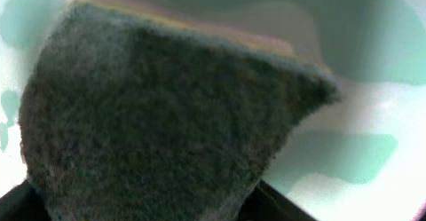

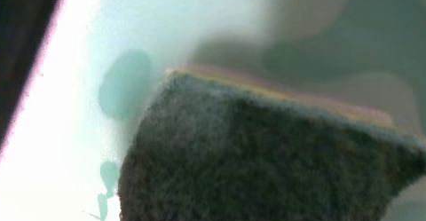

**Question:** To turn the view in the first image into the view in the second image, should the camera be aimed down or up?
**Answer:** Up.

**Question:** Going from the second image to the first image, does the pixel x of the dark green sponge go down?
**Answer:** Yes.

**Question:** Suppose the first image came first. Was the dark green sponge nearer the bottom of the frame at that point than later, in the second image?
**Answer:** No.

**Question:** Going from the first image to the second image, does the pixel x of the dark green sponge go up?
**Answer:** Yes.

